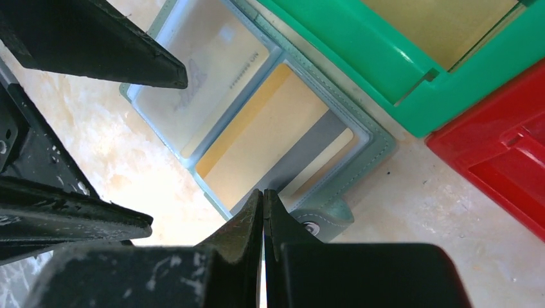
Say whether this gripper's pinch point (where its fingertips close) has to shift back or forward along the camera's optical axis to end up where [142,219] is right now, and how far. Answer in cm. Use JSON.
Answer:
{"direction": "back", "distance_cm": 5.4}

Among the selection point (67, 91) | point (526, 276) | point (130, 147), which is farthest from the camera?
point (67, 91)

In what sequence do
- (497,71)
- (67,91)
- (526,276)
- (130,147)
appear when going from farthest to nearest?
(67,91)
(130,147)
(526,276)
(497,71)

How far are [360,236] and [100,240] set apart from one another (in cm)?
12.0

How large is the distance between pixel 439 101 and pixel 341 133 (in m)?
0.053

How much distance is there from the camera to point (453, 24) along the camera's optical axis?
0.381 ft

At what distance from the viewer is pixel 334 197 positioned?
5.75 inches

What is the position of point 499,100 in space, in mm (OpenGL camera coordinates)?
(60, 15, -72)

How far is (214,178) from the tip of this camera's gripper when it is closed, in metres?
0.041

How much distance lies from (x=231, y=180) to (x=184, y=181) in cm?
4.5

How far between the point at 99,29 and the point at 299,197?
0.392ft

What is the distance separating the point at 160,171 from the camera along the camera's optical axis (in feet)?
0.659

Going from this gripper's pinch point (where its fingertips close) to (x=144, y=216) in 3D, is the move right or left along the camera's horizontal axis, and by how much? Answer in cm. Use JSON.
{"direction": "left", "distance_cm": 4.0}

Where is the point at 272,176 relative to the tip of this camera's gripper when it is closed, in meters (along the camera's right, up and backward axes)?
(0.004, 0.009, -0.005)

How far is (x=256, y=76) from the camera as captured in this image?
15.5cm

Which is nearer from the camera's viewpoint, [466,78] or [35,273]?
[466,78]

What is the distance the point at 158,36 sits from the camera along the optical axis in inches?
7.12

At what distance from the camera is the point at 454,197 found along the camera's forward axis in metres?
0.129

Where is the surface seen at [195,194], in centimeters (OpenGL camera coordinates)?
(-5.3, -2.6, -19.1)

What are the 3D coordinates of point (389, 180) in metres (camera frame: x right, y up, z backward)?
(0.058, -0.012, -0.139)

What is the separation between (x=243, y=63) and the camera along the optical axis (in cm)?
15.7

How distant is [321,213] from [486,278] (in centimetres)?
8.1

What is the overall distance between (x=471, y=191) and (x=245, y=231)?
0.106m

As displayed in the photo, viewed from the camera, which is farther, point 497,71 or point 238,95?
point 238,95

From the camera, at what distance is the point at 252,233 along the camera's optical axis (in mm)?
87

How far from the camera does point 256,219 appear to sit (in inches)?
3.99

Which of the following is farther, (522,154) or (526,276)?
(526,276)
